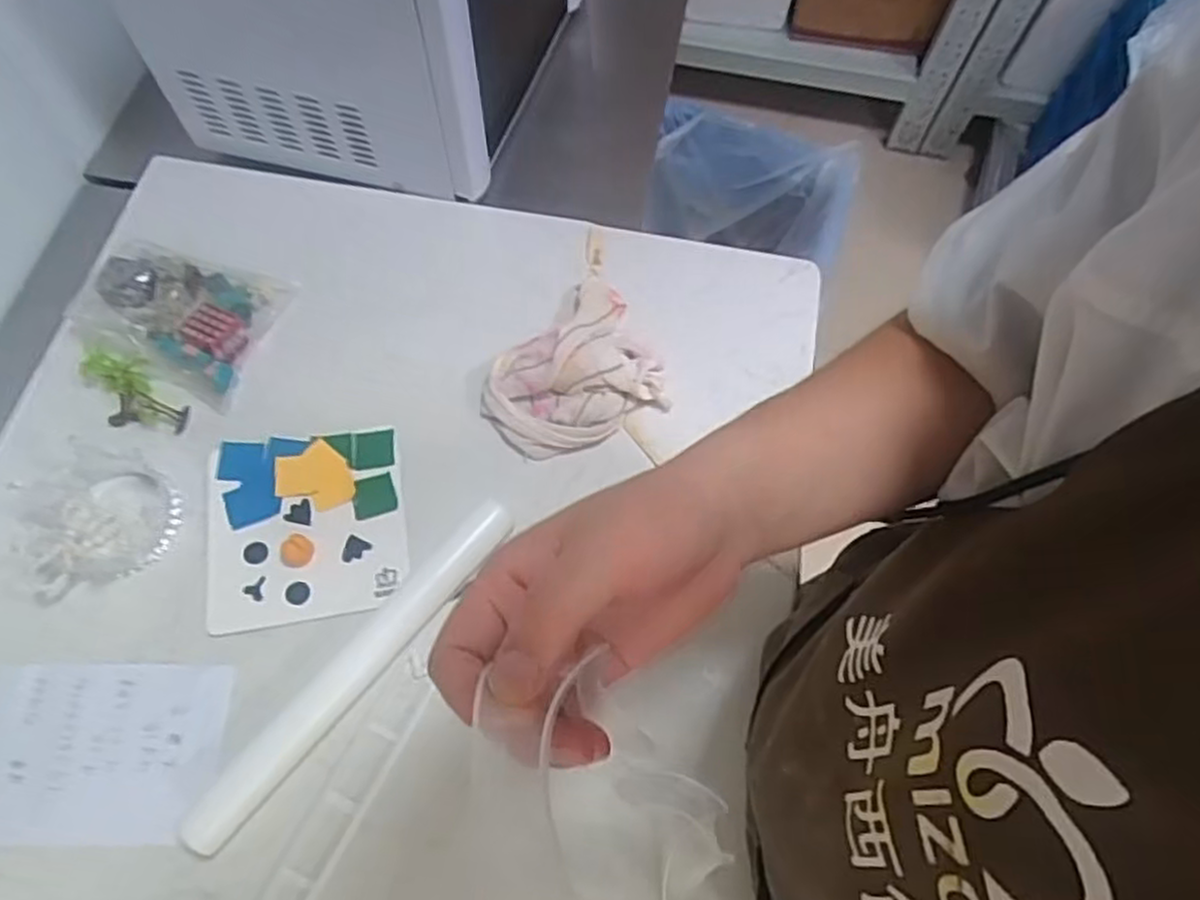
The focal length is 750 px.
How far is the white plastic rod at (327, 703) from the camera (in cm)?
59.2
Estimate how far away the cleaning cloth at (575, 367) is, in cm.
68.8
